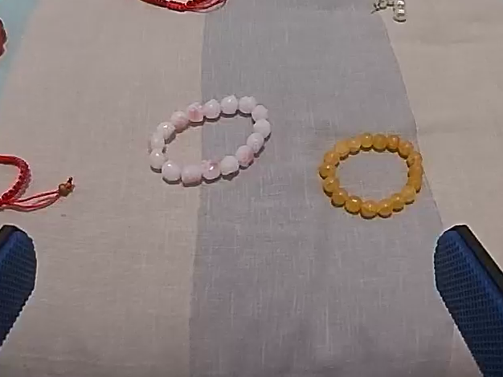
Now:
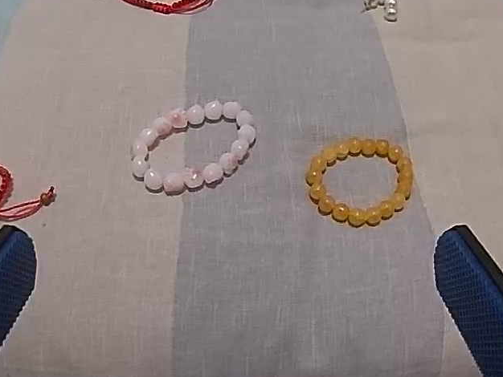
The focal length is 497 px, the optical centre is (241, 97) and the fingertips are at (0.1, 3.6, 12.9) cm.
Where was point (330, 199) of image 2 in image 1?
[343, 192]
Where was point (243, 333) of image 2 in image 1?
[259, 322]
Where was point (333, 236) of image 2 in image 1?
[345, 228]
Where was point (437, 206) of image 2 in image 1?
[445, 201]
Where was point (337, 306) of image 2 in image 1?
[350, 295]
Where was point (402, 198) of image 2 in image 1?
[413, 191]
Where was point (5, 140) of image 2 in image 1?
[22, 134]
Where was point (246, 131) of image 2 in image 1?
[261, 125]
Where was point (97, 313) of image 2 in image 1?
[116, 302]
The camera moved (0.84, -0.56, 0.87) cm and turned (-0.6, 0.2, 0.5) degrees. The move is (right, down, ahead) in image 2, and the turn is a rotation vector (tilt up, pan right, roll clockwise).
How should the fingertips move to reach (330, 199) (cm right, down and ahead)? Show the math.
In image 1: (343, 192)
Lens distortion: small
Without the rotation = (343, 192) rotated by (0.6, -0.2, -0.5) degrees = (342, 186)
Parallax in y = 186 - 199 = -13 px
Pixels from centre = 186 - 97 = 89 px
Depth = (focal length · move down - pixels from centre · move ahead) / parallax = (497 · (-0.56) - 89 · 0.87) / (-13) = (-278.32 - 77.43) / (-13) = -355.75 / (-13) = 27.4 cm
Right of the camera ≈ 5.0 cm
Down from the camera ≈ 5.8 cm
Offset = (right, down, depth) - fingertips = (5.0, 5.8, 27.4) - (0.1, 3.6, 12.9) = (4.9, 2.2, 14.5) cm
Between the fingers? no
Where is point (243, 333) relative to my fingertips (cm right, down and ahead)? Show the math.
In image 1: (259, 322)
Lens distortion: too large to triangulate
Depth by eye ≈ 23.2 cm
Right of the camera ≈ 0.1 cm
Down from the camera ≈ 12.0 cm
Offset = (right, down, depth) - fingertips = (0.1, 12.0, 23.2) - (0.1, 3.6, 12.9) = (0.0, 8.4, 10.3) cm
Between the fingers? no
